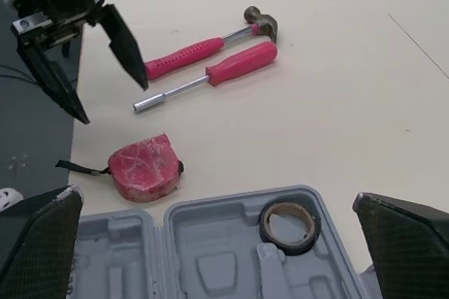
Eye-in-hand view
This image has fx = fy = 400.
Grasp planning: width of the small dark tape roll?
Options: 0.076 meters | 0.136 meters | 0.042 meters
0.042 meters
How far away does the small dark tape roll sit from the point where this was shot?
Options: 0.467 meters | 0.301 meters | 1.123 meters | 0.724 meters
0.301 meters
